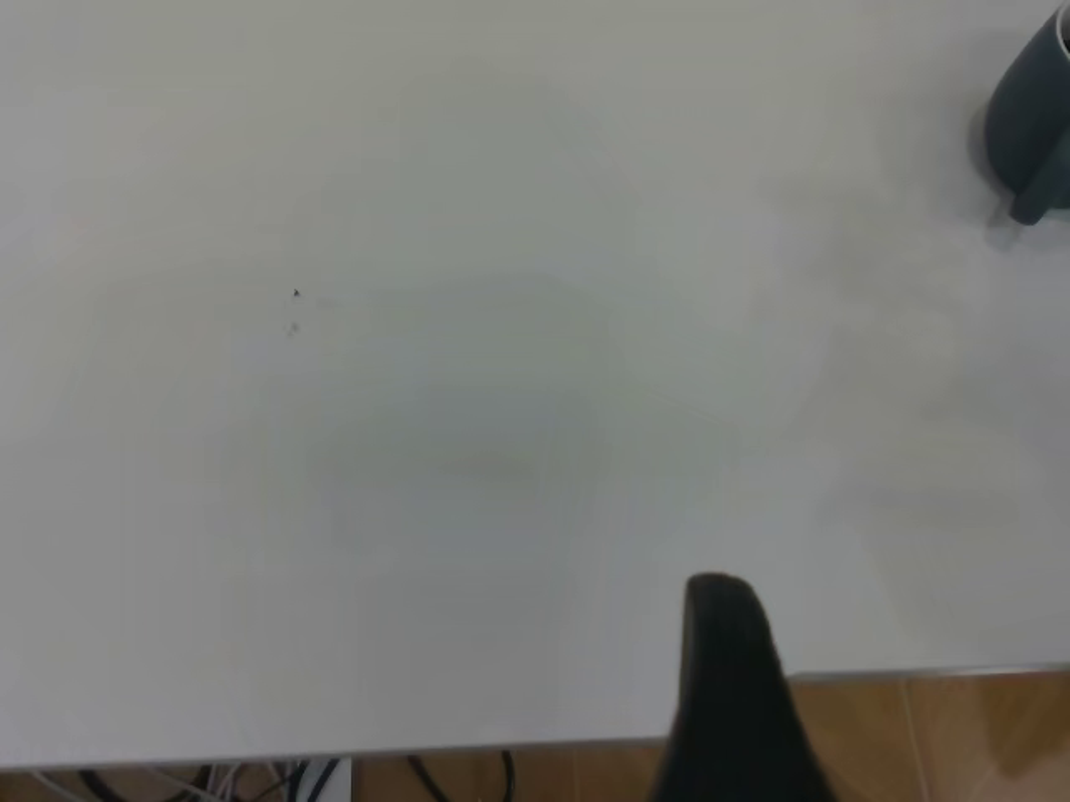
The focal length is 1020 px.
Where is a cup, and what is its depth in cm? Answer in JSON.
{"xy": [1030, 119], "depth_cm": 52.8}
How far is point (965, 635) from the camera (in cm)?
47.5
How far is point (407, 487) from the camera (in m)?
0.491
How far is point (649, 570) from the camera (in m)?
0.479
